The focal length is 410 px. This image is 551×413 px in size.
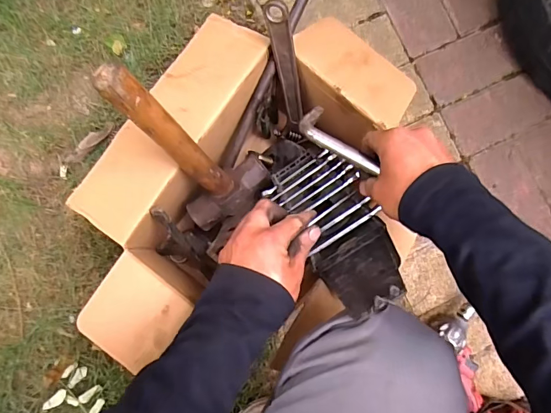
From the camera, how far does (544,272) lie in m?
0.277

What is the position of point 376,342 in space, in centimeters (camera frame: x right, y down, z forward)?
(7.9, 10.7, 32.4)

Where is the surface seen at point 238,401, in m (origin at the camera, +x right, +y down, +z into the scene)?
(-0.058, 0.307, 0.644)

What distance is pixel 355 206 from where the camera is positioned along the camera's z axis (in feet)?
1.541

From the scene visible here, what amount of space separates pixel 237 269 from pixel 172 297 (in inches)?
4.36

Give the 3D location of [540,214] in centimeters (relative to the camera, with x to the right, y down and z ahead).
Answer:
(46.4, 1.4, 71.7)

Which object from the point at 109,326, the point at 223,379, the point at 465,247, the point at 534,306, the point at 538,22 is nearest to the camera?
the point at 534,306

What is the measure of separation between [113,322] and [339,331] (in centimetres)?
25.3

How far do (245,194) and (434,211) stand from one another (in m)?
0.274

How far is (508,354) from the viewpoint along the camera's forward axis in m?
0.298

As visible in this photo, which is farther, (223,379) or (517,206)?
(517,206)

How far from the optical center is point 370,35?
722mm

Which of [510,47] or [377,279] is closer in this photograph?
[377,279]

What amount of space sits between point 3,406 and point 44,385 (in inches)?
2.29

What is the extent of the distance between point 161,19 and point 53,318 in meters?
0.516

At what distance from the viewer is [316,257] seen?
484 mm

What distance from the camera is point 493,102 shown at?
0.725 metres

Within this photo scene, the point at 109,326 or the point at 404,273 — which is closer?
the point at 109,326

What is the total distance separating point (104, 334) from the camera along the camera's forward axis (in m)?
0.444

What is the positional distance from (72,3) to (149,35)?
135 millimetres

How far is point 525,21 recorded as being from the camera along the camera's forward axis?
0.661 m

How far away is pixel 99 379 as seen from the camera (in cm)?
63.5

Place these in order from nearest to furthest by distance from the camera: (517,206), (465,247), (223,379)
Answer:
(465,247)
(223,379)
(517,206)
